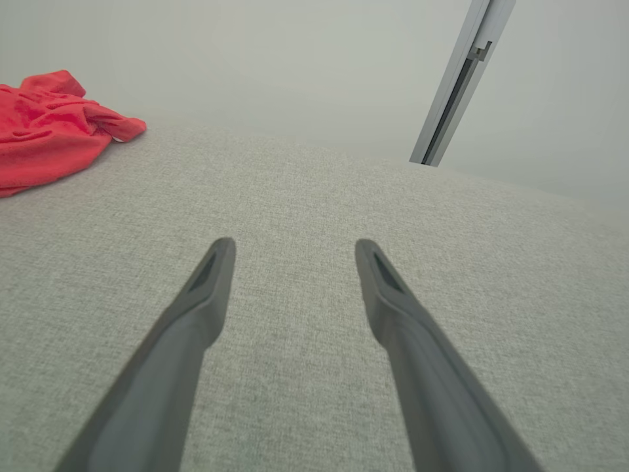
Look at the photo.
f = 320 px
Q1. Is the surface at <320, 334> less than 10 in out from the lens?
A. No B. Yes
A1. B. Yes

Q2. Check whether the distance from the camera to the surface at <153, 294> exceeds 5 in.
A. Yes B. No
A2. A. Yes

Q3. Judging from the image, how far is the surface at <616, 21> from the surface at <320, 334>?
A. 14.2 in B. 30.6 in
A3. B. 30.6 in

Q4. Figure out whether the surface at <365, 194> or the surface at <80, 380> is nearer the camera.
A. the surface at <365, 194> B. the surface at <80, 380>
A4. B. the surface at <80, 380>

Q5. Can you estimate how far the surface at <216, 121> is from the surface at <80, 380>?
A. 70.6 in B. 42.5 in C. 25.6 in D. 117.3 in
A5. C. 25.6 in

Q6. Is the surface at <216, 121> farther from the camera than the surface at <386, 229>, or is it the other way around?
A. the surface at <216, 121> B. the surface at <386, 229>
A6. A. the surface at <216, 121>

Q7. Please compute the straight-line distance between the surface at <153, 294> and the surface at <365, 194>.
A. 16.0 in B. 4.2 in C. 8.2 in D. 2.2 in
A7. C. 8.2 in

